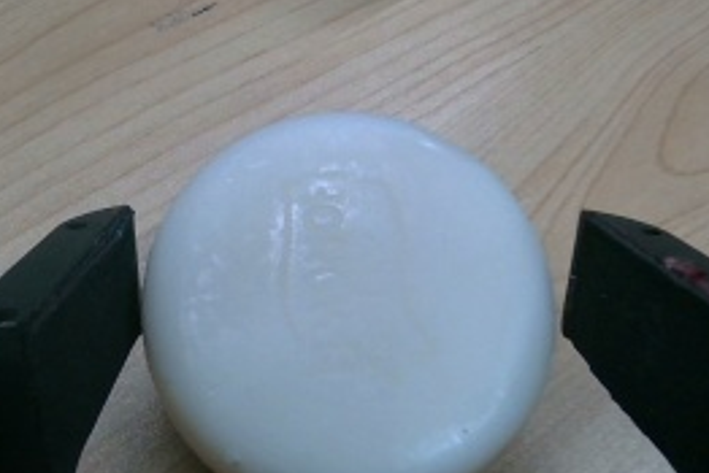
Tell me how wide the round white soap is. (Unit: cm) 5 cm.
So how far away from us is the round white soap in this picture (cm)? 8 cm.
